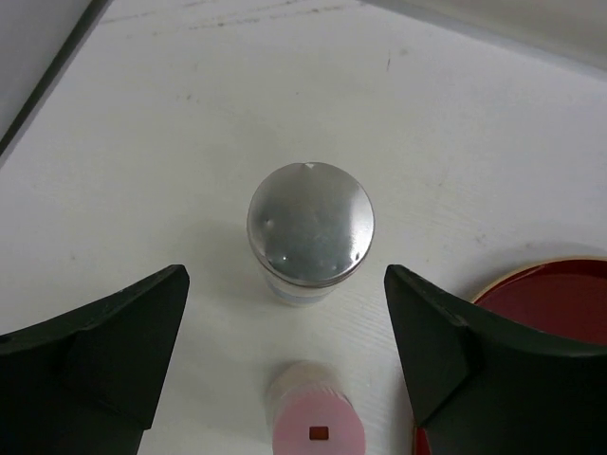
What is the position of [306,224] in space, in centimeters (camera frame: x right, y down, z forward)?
(0.5, -0.4, 16.6)

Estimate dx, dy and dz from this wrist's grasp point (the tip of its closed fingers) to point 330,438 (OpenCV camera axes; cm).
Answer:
(2.2, 8.6, 3.3)

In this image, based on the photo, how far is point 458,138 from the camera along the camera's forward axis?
34.8 centimetres

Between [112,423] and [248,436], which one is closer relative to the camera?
[112,423]

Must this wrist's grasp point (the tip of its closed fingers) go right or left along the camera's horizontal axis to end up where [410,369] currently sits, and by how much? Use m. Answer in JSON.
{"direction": "right", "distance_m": 0.041}

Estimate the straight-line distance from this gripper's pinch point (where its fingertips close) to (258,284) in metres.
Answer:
0.163

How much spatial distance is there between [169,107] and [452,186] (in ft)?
0.902

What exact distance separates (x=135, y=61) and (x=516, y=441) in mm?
414

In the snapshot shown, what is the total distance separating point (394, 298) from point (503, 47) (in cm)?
36.7

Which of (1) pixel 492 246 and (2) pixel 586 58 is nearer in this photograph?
(1) pixel 492 246

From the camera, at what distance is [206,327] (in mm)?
299

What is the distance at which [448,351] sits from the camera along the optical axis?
88mm

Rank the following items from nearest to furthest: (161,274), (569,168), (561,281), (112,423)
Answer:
1. (112,423)
2. (161,274)
3. (561,281)
4. (569,168)

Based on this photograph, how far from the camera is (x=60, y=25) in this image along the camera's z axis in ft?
1.256

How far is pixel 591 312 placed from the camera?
306 millimetres

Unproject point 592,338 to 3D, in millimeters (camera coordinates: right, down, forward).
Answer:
(243, 87, 300)

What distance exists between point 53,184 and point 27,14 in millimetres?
185

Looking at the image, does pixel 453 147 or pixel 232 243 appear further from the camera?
pixel 453 147

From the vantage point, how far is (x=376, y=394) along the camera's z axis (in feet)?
0.944

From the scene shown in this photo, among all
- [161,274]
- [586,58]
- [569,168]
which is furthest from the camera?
[586,58]

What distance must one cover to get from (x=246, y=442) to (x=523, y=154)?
1.144ft

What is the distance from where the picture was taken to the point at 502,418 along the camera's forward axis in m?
0.066

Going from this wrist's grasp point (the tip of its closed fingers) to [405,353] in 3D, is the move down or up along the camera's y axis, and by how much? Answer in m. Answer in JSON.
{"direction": "down", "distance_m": 0.024}

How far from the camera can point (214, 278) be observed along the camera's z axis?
1.014ft

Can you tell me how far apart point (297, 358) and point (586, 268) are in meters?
0.250

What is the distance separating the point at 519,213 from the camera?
33.0 centimetres

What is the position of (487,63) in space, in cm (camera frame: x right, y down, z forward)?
(19.3, -17.1, 37.1)
